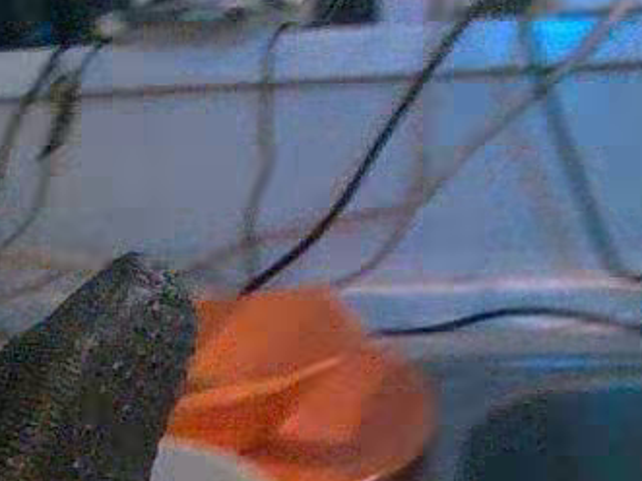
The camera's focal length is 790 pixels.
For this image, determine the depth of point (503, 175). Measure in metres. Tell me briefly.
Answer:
The camera sees point (503, 175) at a depth of 0.563 metres.
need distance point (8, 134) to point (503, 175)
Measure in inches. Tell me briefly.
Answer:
As the crow flies, point (8, 134) to point (503, 175) is 15.1 inches.
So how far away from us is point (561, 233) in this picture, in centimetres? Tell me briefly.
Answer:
In this image, the depth of point (561, 233) is roughly 56.7 centimetres.
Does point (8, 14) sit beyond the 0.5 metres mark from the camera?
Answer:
yes
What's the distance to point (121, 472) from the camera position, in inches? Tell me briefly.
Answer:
The z-distance from the camera to point (121, 472) is 3.2 inches.
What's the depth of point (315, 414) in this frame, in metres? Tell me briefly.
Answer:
From where the picture was taken, point (315, 414) is about 0.459 metres away.
